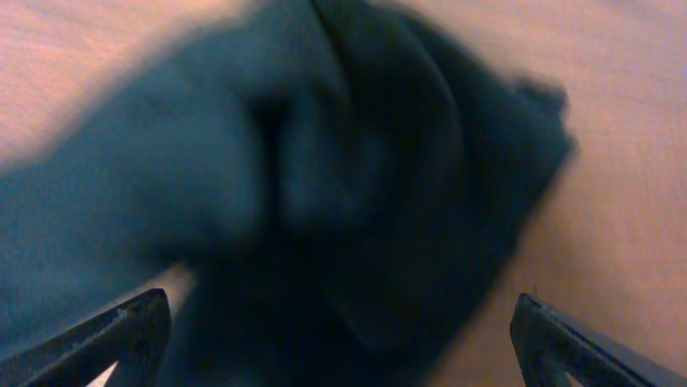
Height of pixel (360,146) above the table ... 0.0 cm
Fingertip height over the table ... 3.8 cm
